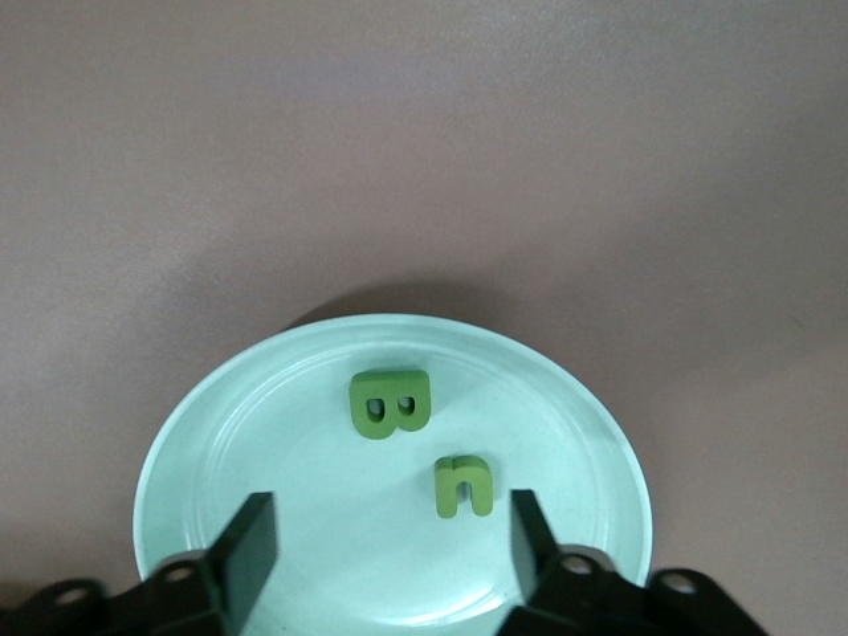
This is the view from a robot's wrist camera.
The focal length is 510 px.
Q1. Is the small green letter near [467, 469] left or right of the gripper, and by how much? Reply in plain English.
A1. From here, 2.7 cm to the right.

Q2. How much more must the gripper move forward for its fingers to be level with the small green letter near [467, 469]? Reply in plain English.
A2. Something like 4.1 cm.

